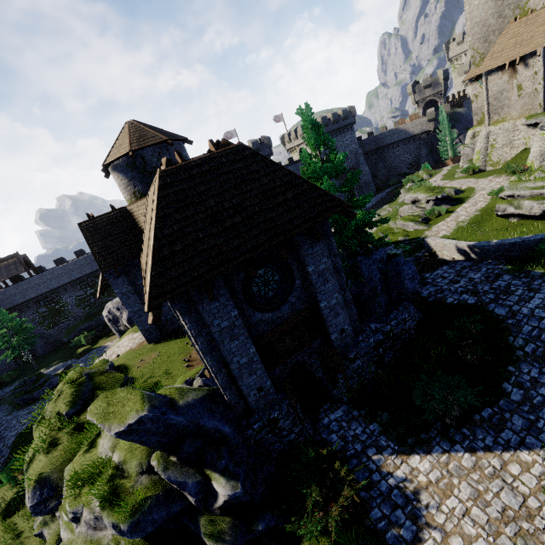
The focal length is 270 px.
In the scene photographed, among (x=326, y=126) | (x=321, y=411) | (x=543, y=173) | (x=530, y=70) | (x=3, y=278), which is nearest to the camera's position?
(x=321, y=411)

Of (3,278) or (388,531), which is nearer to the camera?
(388,531)

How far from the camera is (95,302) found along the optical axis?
42469mm

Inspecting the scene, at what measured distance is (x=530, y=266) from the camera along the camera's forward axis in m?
12.3

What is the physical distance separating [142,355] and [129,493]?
35.8 feet

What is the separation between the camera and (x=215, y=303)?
819cm

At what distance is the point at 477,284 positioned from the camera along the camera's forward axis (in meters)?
12.5

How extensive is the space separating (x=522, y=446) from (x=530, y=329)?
4.18m

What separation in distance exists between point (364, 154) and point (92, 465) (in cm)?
6401

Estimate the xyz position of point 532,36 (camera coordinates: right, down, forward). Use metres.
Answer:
(24.67, -22.41, 25.84)

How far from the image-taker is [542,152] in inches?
966

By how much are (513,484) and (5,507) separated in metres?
25.1

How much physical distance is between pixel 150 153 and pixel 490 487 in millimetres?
21917

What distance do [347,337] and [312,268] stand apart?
3389 millimetres

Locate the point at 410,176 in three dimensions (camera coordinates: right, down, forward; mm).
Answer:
(22064, -15370, 43719)

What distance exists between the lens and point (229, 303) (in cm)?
838

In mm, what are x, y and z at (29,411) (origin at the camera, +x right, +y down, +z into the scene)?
(-21970, 12582, 24625)

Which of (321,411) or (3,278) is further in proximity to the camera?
(3,278)

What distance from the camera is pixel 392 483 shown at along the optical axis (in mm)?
8406

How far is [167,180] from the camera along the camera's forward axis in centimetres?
845

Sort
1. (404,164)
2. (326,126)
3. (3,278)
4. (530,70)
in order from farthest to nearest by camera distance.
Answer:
(404,164) > (326,126) > (3,278) > (530,70)

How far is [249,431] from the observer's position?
30.7 feet

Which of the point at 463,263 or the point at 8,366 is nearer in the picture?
the point at 463,263
